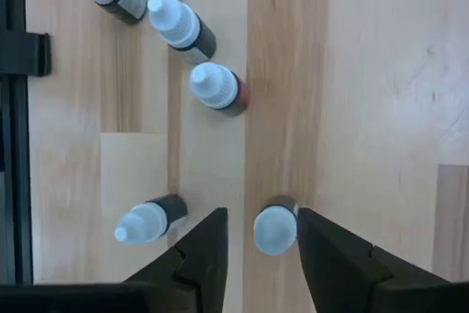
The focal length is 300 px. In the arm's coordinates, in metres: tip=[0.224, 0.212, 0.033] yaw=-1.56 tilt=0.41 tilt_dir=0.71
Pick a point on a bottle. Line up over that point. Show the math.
Bottle: at (155, 216)
Where the gripper would land: (268, 211)
Gap right in the image ≈ -0.051 m
Gap up in the image ≈ -0.005 m
Image right, in the arm's axes = (cos(yaw), sin(yaw)) = (cos(-1.56), sin(-1.56)) = (0.011, -1.000)
Image up, in the arm's axes = (-sin(yaw), cos(yaw)) = (1.000, 0.011)
Move = gap right × image right + gap up × image up = -0.051 × (0.011, -1.000) + (-0.005) × (1.000, 0.011) = (-0.006, 0.051) m
Target = tip + move = (0.224, 0.212) + (-0.006, 0.051) = (0.218, 0.263) m
Distance to move = √((-0.006)² + 0.051²) = 0.051 m
Lined up before the move (within 0.02 m)? 0.051 ≥ 0.02, so no
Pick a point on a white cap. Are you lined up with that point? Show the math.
White cap: at (275, 222)
Where the gripper would land: (268, 211)
Gap right in the image ≈ 0.003 m
Gap up in the image ≈ -0.004 m
Image right, in the arm's axes = (cos(yaw), sin(yaw)) = (cos(-1.56), sin(-1.56)) = (0.011, -1.000)
Image up, in the arm's axes = (-sin(yaw), cos(yaw)) = (1.000, 0.011)
Move = gap right × image right + gap up × image up = 0.003 × (0.011, -1.000) + (-0.004) × (1.000, 0.011) = (-0.004, -0.003) m
Target = tip + move = (0.224, 0.212) + (-0.004, -0.003) = (0.220, 0.209) m
Distance to move = √((-0.004)² + (-0.003)²) = 0.005 m
Lined up (within 0.02 m)? 0.005 < 0.02, so yes
